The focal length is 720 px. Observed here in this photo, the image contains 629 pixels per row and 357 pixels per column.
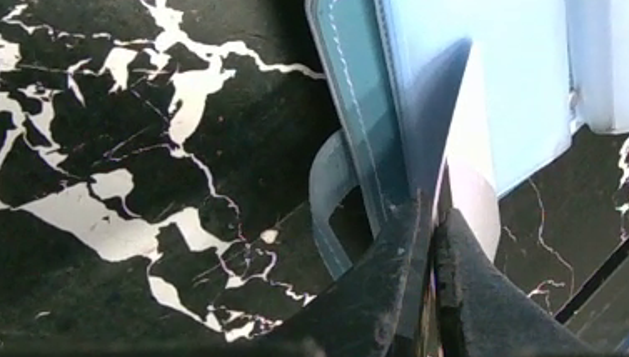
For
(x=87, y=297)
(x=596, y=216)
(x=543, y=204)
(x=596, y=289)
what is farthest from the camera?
(x=596, y=289)

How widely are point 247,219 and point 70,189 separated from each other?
42 mm

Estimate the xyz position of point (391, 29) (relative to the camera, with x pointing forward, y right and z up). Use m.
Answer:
(0.156, 0.017, 0.033)

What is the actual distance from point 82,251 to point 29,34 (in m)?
0.05

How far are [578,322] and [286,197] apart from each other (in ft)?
0.61

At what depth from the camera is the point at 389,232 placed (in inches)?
4.79

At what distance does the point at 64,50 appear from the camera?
0.14m

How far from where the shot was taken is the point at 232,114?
0.16m

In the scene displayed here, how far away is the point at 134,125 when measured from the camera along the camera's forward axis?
0.493 feet

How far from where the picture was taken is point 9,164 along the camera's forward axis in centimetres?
14.2

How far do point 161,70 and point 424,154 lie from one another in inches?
2.53

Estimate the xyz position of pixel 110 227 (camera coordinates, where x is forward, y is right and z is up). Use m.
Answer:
(0.159, -0.041, -0.010)

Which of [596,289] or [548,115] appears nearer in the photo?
[548,115]

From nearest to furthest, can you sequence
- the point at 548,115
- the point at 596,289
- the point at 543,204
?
the point at 548,115 → the point at 543,204 → the point at 596,289

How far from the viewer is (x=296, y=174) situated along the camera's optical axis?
178mm

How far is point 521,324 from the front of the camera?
0.08 metres

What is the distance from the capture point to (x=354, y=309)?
0.09 meters

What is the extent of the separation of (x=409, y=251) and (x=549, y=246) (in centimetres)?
16.7

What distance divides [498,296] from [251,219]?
0.10 metres

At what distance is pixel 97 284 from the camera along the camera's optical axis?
16.5 centimetres

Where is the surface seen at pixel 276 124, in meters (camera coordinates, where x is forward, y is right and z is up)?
(0.168, -0.008, 0.013)

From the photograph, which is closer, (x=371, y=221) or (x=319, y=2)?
(x=319, y=2)

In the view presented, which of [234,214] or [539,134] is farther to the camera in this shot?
[539,134]
